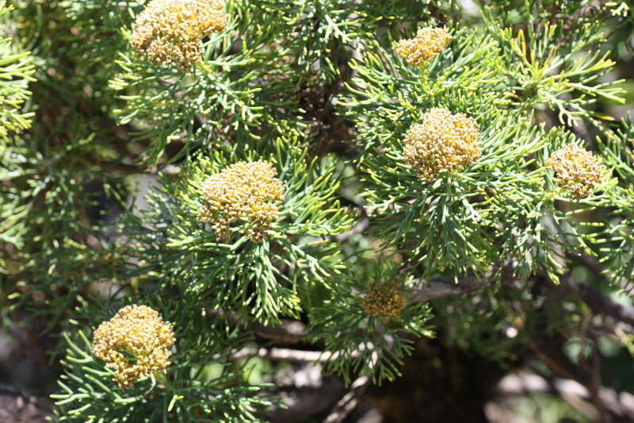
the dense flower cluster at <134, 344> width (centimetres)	4.6
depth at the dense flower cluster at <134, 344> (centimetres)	61.8
